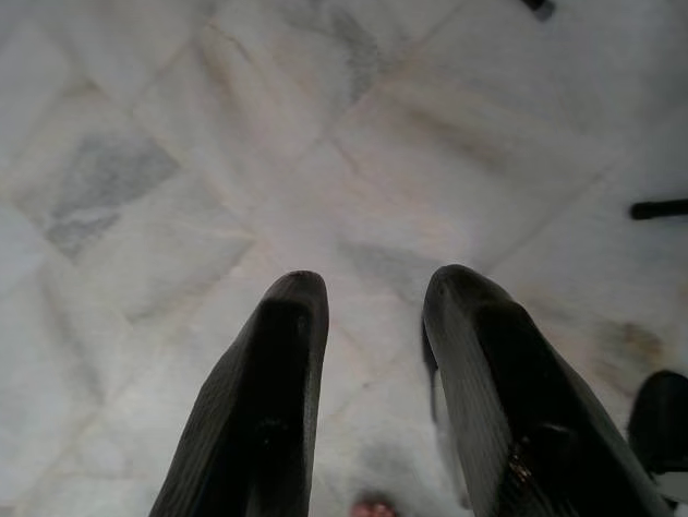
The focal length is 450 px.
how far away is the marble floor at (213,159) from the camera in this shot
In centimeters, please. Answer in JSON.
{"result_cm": 70.9}
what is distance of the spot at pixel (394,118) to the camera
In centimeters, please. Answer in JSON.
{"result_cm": 66.2}
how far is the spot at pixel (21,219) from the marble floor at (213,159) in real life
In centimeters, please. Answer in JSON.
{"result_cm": 38.6}
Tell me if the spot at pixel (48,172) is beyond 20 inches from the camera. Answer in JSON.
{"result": true}
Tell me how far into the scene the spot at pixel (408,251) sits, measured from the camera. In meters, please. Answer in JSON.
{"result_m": 0.652}
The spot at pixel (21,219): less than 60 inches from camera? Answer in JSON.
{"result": true}
